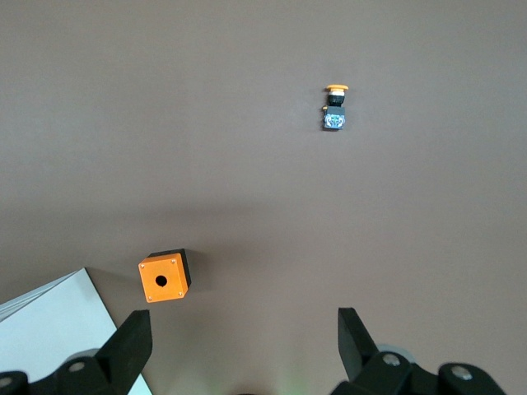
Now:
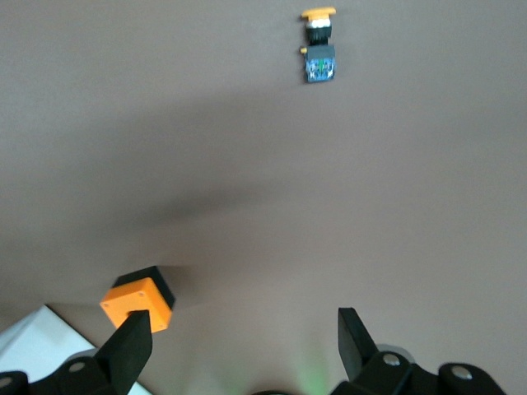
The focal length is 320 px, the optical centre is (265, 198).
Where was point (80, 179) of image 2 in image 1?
[149, 168]
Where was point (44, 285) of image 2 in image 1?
[89, 250]
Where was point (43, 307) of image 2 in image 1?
[82, 269]
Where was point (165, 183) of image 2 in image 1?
[210, 182]
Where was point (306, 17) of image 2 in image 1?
[329, 89]
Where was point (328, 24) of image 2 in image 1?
[342, 94]
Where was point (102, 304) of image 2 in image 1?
[139, 265]
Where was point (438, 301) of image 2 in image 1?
[406, 323]
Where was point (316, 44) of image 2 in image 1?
[333, 105]
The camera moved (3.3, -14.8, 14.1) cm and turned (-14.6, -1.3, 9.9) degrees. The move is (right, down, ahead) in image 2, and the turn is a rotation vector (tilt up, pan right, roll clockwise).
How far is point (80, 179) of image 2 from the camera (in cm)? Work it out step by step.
Same point in image 1: (149, 168)
Lens distortion: small
Without the rotation = (149, 168) rotated by (14.6, 1.3, -9.9) degrees = (141, 104)
Parallax in y = 104 - 179 = -75 px
Pixels from centre = 104 - 198 = -94 px
Depth = (focal length * move down - pixels from centre * move ahead) / parallax = (320 * (-14.8) - (-94) * 14.1) / (-75) = (-4736 - (-1325.4)) / (-75) = -3410.6 / (-75) = 45.5 cm
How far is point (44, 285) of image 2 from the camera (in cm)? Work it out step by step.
Same point in image 1: (89, 250)
Lens distortion: small
Without the rotation = (89, 250) rotated by (14.6, 1.3, -9.9) degrees = (106, 196)
Parallax in y = 196 - 285 = -89 px
Pixels from centre = 196 - 198 = -2 px
Depth = (focal length * move down - pixels from centre * move ahead) / parallax = (320 * (-14.8) - (-2) * 14.1) / (-89) = (-4736 - (-28.2)) / (-89) = -4707.8 / (-89) = 52.9 cm
